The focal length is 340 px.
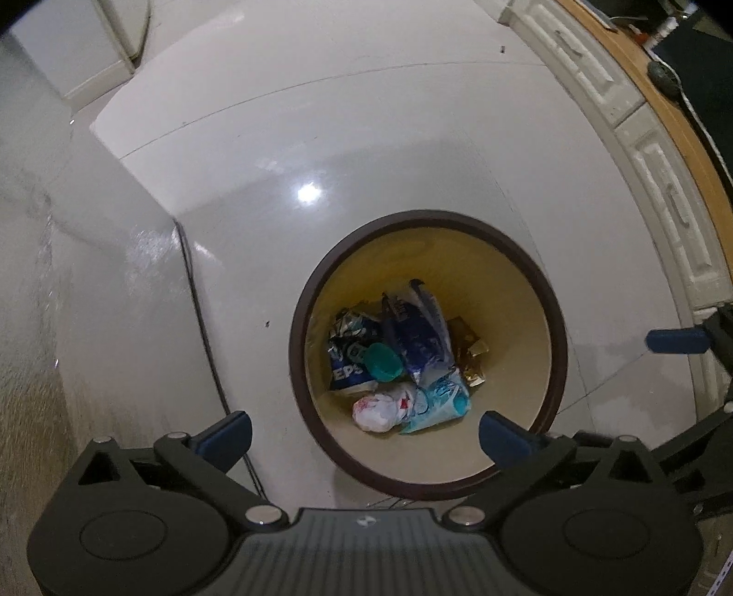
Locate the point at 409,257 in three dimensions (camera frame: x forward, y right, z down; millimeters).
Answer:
(357, 45, -43)

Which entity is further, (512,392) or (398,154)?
(398,154)

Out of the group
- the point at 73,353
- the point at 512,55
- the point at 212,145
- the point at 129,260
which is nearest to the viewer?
the point at 73,353

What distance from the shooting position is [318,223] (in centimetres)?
56.3

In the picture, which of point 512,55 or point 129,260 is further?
point 512,55

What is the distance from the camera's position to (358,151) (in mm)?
601

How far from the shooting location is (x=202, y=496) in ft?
0.209

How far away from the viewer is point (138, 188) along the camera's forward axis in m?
0.368

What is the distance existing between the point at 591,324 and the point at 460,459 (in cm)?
46.0

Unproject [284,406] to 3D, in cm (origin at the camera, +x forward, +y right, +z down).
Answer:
(49.6, -12.6, 16.4)

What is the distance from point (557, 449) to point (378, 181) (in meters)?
0.570

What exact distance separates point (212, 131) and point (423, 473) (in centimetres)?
68.9

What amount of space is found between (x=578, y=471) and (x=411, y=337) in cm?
34.2

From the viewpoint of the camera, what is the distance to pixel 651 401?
56.5 centimetres

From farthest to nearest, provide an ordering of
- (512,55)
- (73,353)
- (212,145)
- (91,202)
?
(512,55)
(212,145)
(91,202)
(73,353)

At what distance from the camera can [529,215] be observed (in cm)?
61.3

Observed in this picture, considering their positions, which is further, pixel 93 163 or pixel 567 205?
pixel 567 205

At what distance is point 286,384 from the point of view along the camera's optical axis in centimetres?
50.3

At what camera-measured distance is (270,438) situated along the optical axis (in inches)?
19.04

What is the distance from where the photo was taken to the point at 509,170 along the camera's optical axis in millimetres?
630

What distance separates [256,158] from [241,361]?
366mm

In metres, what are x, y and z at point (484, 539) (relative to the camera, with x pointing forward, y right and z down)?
(0.048, 0.022, 0.043)

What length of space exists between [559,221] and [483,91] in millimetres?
356
